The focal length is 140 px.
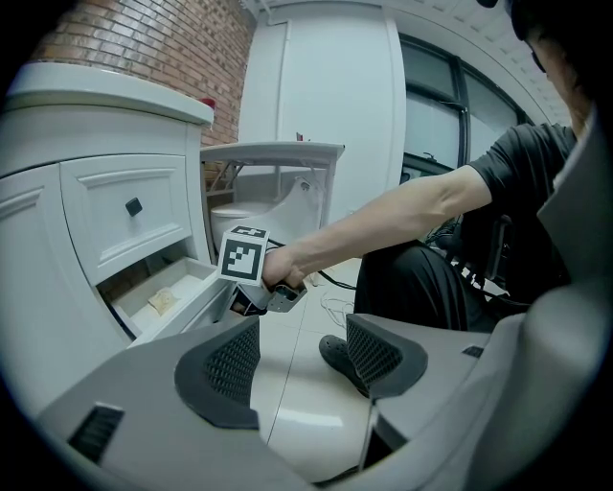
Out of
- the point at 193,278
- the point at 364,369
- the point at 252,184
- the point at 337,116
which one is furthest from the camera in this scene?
the point at 252,184

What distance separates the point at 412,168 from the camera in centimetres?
114.7

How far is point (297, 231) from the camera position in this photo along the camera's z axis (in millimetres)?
727

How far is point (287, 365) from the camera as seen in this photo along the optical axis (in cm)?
42.3

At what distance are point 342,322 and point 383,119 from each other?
1.409 m

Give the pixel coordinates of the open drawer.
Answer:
(164, 298)

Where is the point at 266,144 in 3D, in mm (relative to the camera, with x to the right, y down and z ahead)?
(-149, -391, 485)

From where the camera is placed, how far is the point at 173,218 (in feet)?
0.933

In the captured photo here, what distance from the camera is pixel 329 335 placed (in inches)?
21.09

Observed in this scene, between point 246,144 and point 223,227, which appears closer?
point 246,144

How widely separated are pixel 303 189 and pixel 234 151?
0.372 metres

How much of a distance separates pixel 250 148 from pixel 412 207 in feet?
2.037

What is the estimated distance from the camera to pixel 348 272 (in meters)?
1.015

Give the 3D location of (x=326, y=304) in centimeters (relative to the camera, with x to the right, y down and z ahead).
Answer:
(11.0, 31.3, 72.5)

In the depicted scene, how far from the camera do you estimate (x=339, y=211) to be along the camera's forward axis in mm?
1138

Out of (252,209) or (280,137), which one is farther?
(280,137)

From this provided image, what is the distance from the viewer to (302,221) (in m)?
0.722

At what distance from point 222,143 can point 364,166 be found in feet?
3.627
